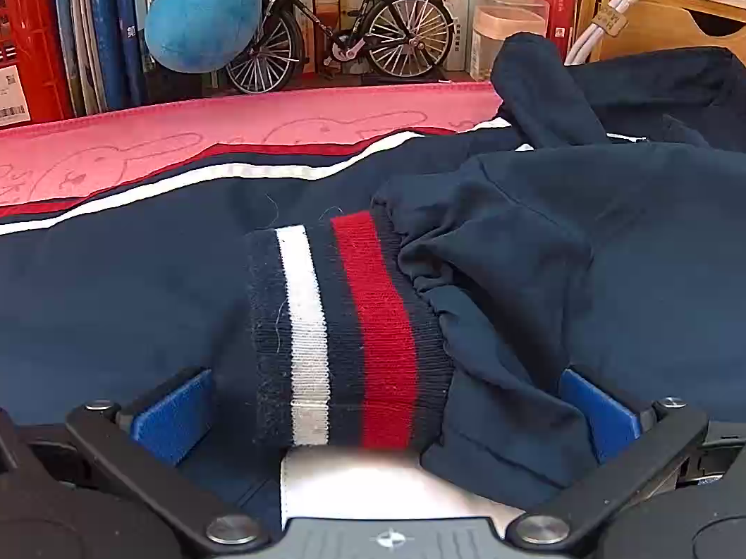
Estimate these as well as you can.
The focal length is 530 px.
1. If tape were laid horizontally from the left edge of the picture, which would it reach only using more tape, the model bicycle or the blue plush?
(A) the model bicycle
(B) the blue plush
A
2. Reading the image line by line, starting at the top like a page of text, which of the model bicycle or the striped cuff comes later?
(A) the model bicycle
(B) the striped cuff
B
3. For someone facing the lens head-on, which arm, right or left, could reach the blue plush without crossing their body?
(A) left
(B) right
B
